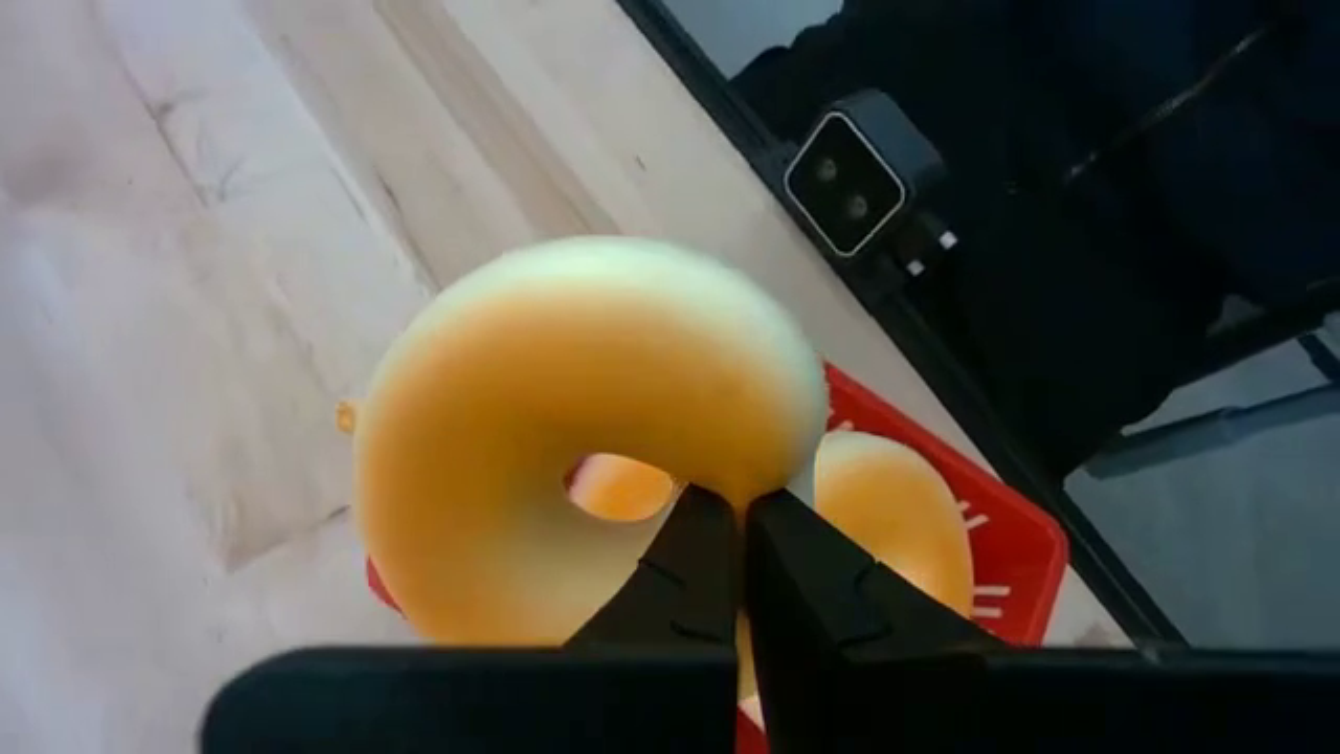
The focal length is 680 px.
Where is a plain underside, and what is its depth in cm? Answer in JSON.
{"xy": [566, 398], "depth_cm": 9.5}
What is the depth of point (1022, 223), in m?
0.54
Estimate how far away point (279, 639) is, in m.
0.18
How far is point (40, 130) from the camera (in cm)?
22.1
